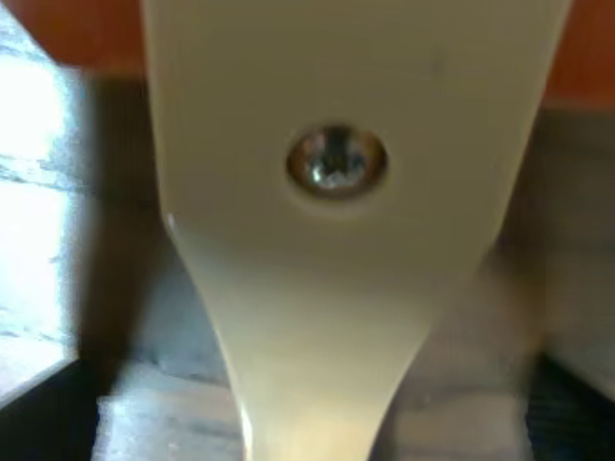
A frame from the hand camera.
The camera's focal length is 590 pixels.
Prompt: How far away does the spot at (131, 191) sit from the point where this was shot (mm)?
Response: About 77 mm.

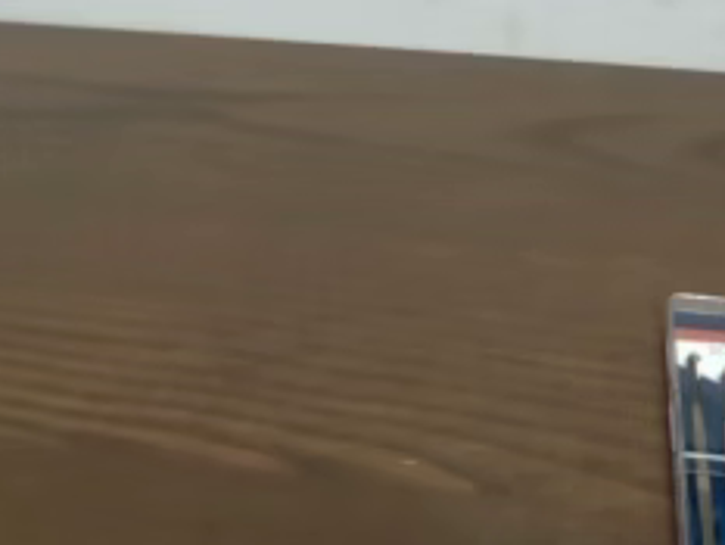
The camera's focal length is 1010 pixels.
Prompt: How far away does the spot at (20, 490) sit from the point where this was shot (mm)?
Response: About 340 mm.

